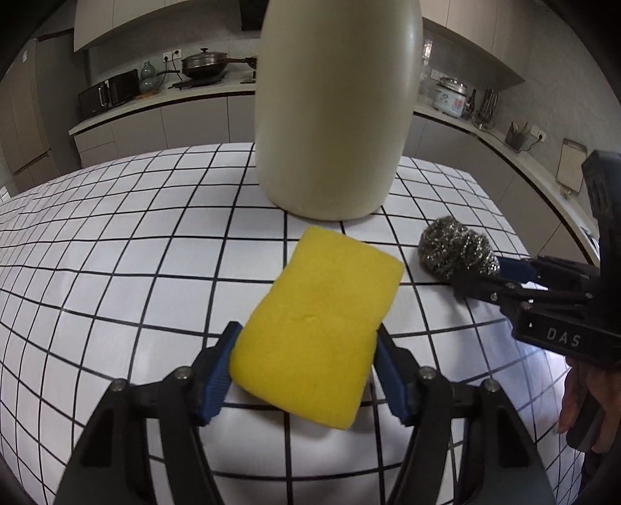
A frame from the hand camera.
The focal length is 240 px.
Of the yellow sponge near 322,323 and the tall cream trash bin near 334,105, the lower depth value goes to the yellow sponge.
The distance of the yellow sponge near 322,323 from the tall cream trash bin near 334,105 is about 5.4 inches.
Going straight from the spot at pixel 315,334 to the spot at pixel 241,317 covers 2.1 inches.
